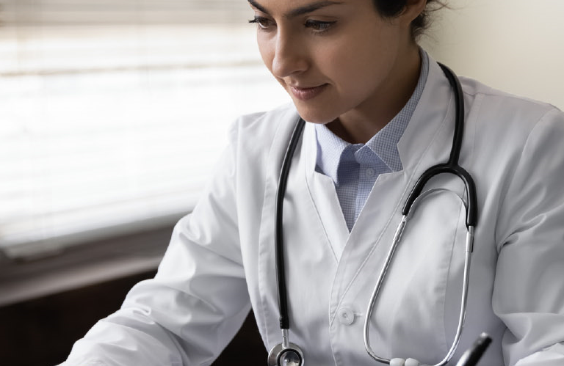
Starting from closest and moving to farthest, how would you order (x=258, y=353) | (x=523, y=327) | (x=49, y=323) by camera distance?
(x=523, y=327) < (x=49, y=323) < (x=258, y=353)

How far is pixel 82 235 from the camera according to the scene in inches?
104

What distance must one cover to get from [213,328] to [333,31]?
42 cm

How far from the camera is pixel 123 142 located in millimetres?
2729

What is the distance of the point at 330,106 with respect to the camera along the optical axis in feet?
4.36

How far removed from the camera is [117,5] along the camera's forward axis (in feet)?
8.83

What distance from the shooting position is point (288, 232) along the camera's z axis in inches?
55.7

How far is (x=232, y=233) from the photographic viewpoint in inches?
58.3

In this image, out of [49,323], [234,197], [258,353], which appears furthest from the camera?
[258,353]

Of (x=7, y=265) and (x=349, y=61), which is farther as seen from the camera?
(x=7, y=265)

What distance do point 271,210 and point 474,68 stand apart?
2696 mm

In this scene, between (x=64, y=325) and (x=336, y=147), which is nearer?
(x=336, y=147)

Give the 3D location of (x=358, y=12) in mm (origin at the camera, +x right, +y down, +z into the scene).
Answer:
(91, -202, 1300)

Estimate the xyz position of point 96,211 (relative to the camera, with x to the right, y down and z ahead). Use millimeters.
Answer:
(-449, 69, 2675)

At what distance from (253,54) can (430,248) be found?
6.33 feet

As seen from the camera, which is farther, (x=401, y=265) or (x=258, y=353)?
(x=258, y=353)

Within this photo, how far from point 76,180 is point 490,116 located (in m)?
1.43

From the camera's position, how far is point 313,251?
54.3 inches

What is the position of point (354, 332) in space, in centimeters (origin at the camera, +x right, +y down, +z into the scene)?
(9, 18, 132)

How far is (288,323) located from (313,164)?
0.70ft

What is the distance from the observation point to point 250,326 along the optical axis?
2686 mm

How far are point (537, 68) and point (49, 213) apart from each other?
200cm

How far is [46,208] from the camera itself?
2.54m
